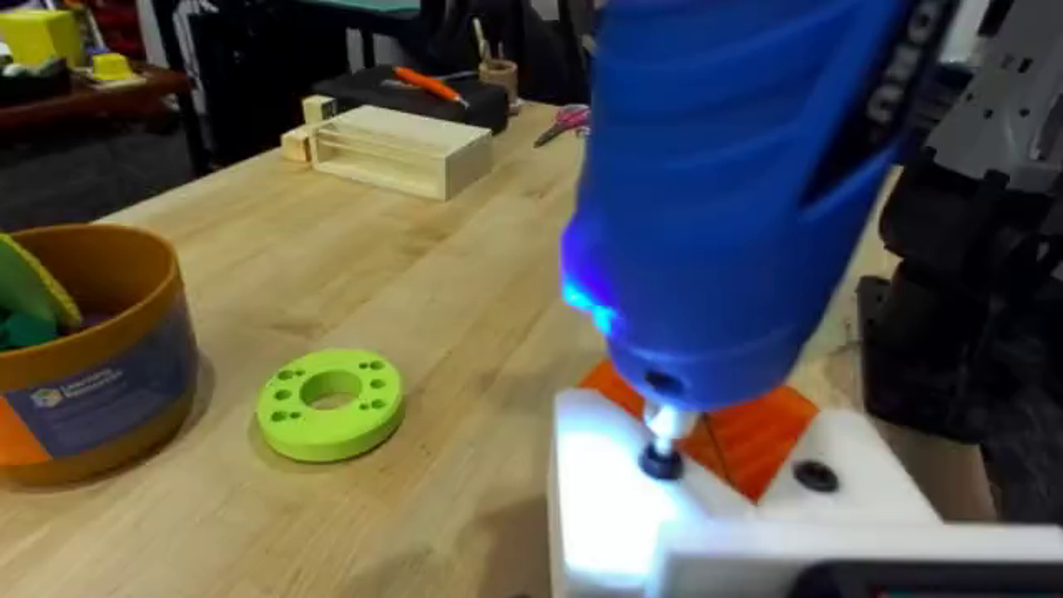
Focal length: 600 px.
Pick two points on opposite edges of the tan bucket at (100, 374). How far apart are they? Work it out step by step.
Physical span ≈ 15.4 cm
Edges: (100, 225), (100, 474)
Span in pixels = 474 − 225 = 249 px
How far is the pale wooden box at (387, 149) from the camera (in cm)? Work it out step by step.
Physical span ≈ 21.6 cm
Edges: (310, 134), (489, 170)
Span in pixels = √((489 − 310)² + (170 − 134)²) = 183 px
Distance from the camera = focal length × physical span / span in pixels = 600 × 21.6 / 183 = 70.8 cm
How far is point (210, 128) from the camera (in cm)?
240.2
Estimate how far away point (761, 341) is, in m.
0.115
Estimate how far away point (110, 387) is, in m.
0.310
